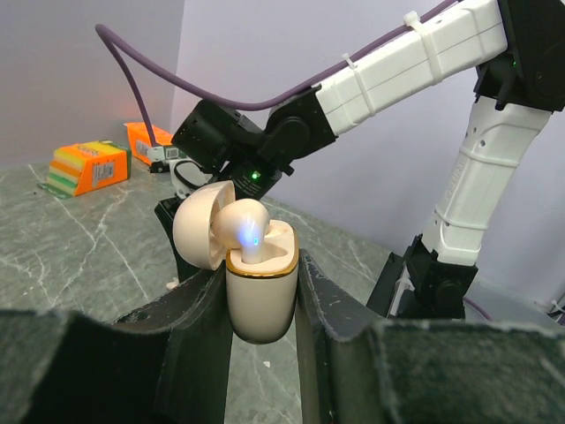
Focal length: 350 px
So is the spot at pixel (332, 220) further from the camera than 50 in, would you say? no
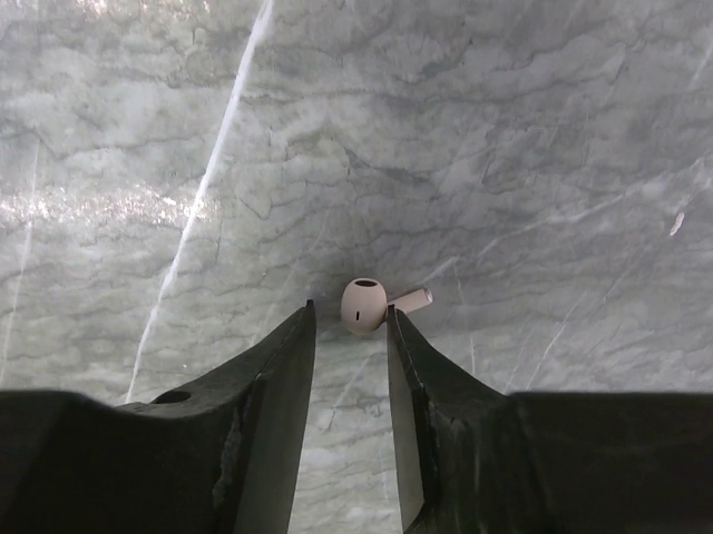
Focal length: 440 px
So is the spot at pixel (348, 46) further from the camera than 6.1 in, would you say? no
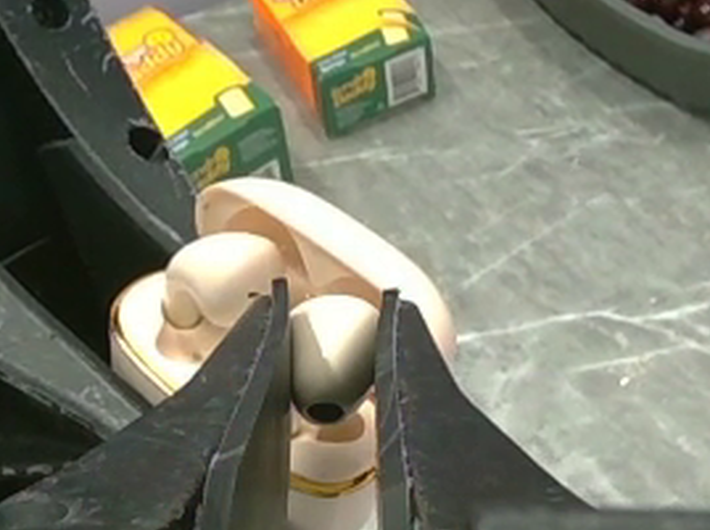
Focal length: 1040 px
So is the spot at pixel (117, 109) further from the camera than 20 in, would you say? no
